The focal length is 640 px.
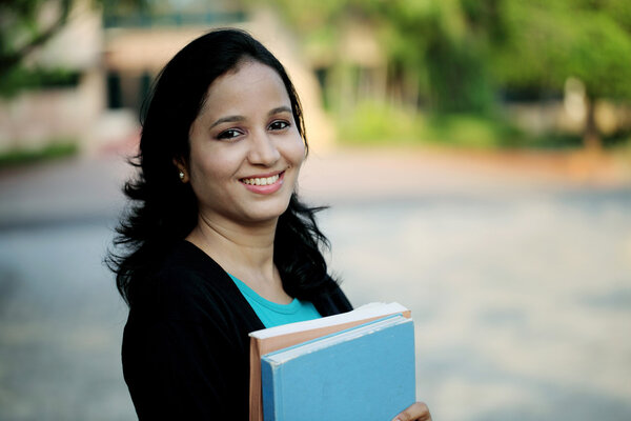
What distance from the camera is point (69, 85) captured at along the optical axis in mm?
23250

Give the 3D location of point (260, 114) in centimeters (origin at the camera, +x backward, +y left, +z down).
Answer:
(-132, 11, -20)

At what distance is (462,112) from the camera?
74.8 feet

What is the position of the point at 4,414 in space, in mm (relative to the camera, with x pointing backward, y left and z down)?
(-3936, 1919, 1257)

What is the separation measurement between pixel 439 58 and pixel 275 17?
623cm

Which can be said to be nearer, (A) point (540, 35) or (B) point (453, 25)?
(A) point (540, 35)

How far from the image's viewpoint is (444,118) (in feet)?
73.7

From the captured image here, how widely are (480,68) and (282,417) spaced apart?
22.8 m

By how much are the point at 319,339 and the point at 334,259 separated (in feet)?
21.3

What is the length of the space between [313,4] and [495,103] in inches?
295

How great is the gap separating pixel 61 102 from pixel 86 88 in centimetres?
115

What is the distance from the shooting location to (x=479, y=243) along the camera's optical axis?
8.53 meters

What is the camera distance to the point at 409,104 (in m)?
24.3

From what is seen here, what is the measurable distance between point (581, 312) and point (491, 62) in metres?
15.0

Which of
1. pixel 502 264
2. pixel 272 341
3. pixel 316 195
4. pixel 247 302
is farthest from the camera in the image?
pixel 316 195

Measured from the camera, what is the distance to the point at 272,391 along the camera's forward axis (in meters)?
1.06

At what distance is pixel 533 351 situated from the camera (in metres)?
4.89

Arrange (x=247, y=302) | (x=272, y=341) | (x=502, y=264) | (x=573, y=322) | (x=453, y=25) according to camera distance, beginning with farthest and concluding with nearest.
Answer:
(x=453, y=25) > (x=502, y=264) > (x=573, y=322) > (x=247, y=302) > (x=272, y=341)

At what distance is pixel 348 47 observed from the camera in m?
23.2

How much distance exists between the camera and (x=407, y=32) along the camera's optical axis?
2211 cm

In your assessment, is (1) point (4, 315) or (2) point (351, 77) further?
(2) point (351, 77)

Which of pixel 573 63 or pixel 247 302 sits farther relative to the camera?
pixel 573 63

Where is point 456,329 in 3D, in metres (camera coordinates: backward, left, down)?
(-5.33, -1.18, 1.00)
